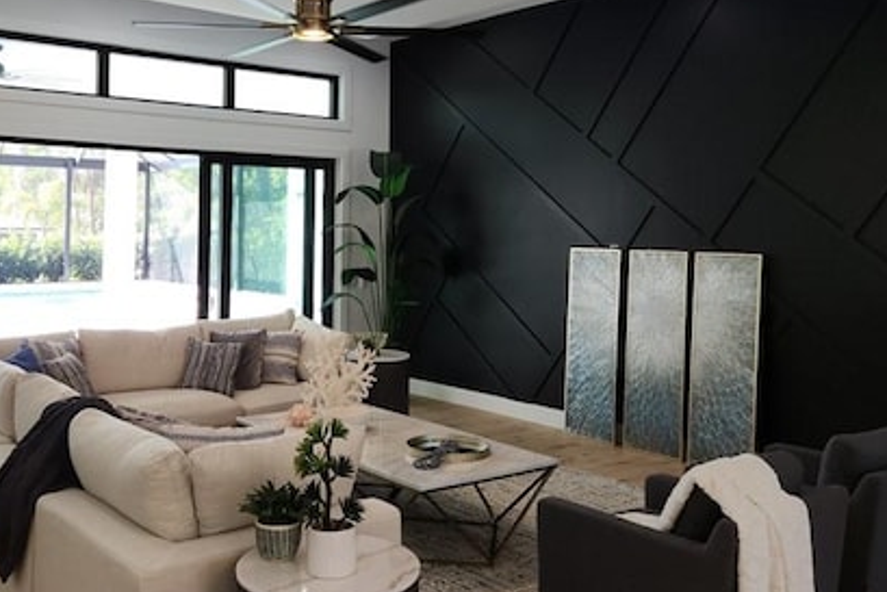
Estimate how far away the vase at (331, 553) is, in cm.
248.2
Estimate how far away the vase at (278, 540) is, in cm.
255.1
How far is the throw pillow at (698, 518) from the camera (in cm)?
285.4
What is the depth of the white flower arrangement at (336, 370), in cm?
263.6
